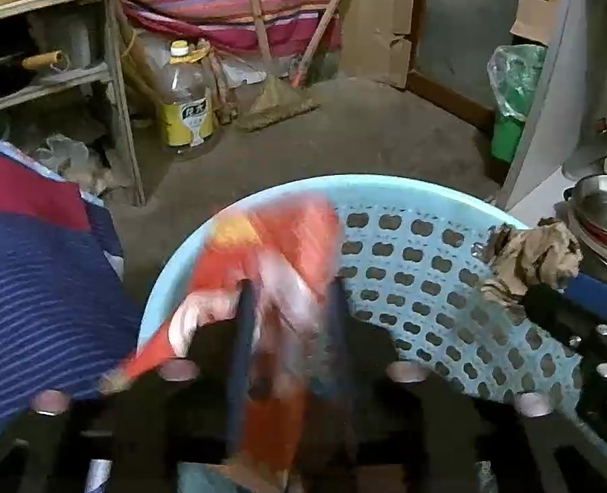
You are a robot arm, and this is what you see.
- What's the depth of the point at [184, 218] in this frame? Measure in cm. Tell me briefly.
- Close to 102 cm.
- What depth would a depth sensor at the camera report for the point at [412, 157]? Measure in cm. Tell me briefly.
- It's about 130 cm away.
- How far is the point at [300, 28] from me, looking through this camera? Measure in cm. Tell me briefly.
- Depth: 144 cm.
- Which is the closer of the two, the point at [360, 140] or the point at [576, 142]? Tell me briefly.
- Going with the point at [576, 142].
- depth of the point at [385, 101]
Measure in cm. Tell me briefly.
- Roughly 158 cm.
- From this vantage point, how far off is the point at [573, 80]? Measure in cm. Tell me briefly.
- About 74 cm.
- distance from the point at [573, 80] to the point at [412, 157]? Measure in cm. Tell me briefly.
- Roughly 62 cm in a straight line.
